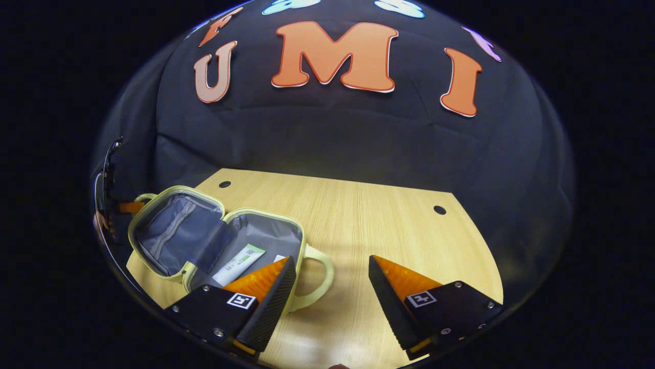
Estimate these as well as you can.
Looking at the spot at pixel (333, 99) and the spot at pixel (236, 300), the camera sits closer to the spot at pixel (236, 300).
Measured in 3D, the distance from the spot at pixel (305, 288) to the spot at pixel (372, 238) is 21cm.
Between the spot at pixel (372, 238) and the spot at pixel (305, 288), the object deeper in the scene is the spot at pixel (372, 238).
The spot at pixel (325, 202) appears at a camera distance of 51cm.
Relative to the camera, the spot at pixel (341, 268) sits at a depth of 33cm.
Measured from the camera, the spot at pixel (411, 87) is 32cm away.
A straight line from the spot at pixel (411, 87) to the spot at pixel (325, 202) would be 47cm long.
